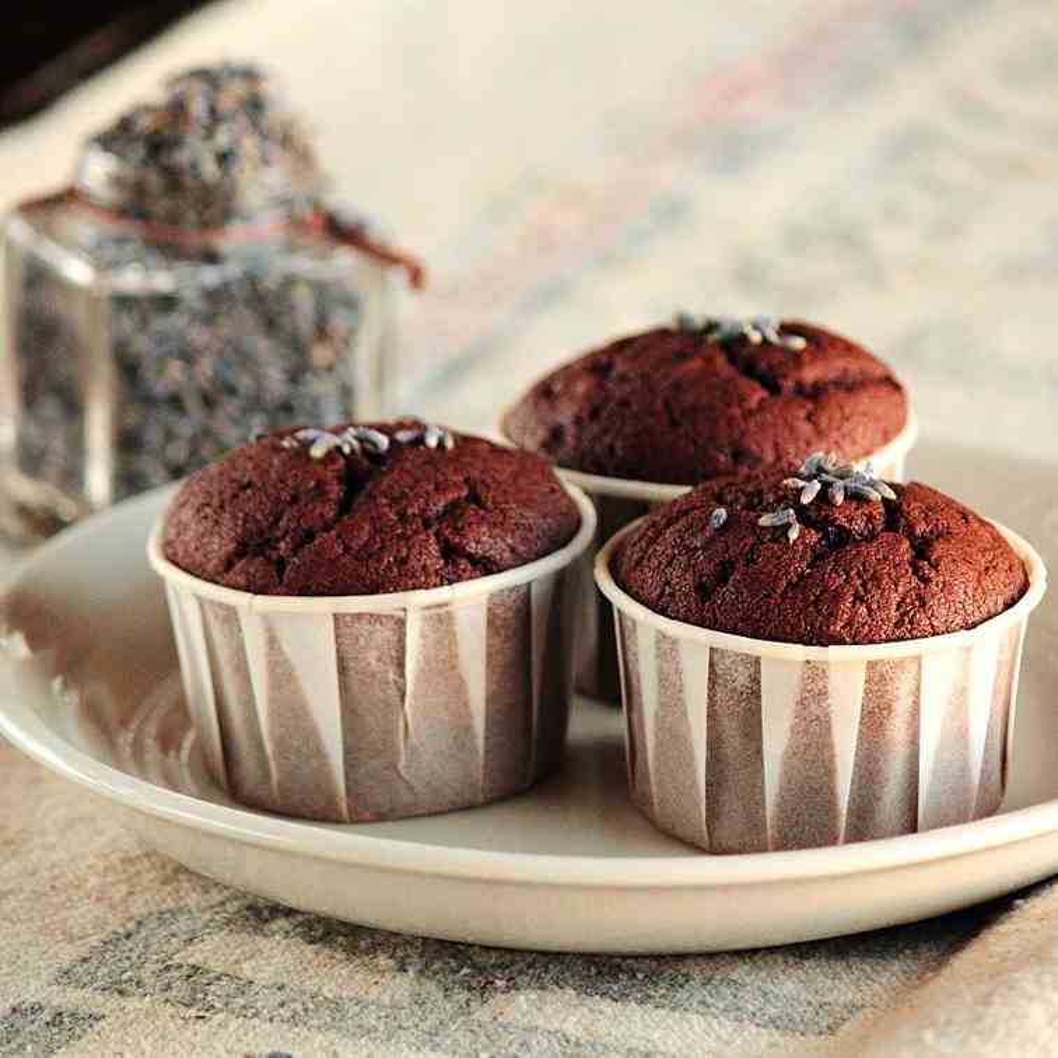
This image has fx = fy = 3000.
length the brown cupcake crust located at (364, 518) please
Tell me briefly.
0.063 m, roughly.

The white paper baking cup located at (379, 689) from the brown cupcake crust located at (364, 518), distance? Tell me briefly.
About 0.026 m apart.

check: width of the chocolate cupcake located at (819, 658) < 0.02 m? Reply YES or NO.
NO

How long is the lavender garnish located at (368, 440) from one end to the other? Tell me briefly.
Roughly 0.027 m.

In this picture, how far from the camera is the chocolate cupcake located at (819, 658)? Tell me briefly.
I'd say 0.427 m.

